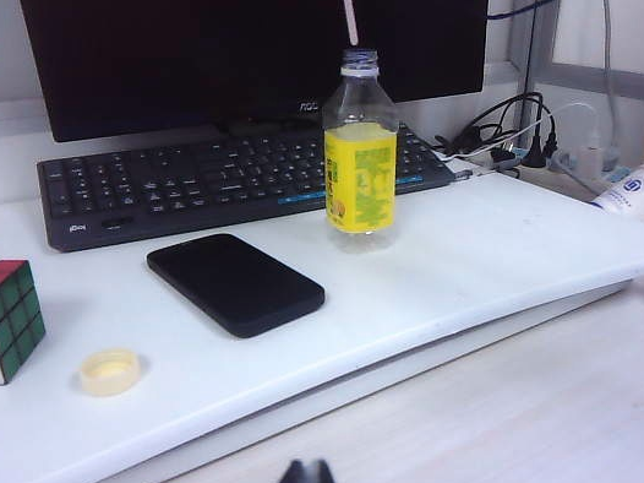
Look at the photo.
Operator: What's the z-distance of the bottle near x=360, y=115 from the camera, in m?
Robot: Estimated at 0.456m.
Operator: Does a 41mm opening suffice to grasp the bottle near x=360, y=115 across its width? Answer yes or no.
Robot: no
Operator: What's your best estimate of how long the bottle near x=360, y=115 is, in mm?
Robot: It's 161mm long.
